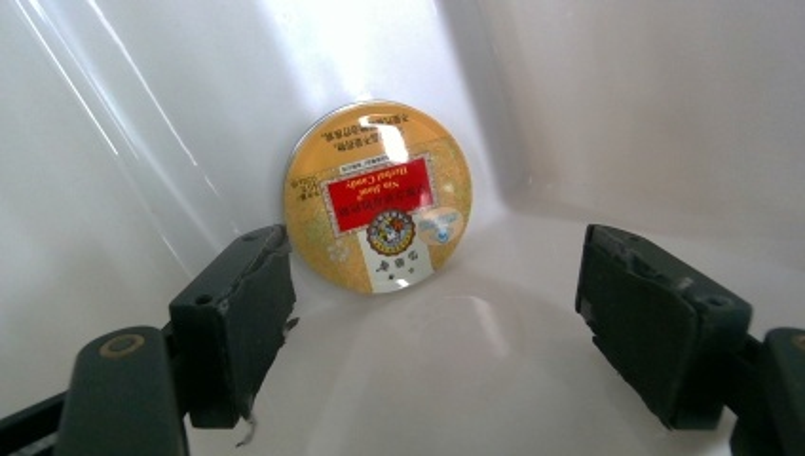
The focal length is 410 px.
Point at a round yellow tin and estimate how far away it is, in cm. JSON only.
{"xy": [380, 196], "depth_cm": 14.8}
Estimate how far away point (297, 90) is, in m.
0.16
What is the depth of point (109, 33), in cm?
13.6
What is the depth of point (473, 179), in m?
0.18
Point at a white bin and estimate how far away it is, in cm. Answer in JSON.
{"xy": [116, 143], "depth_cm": 14.3}
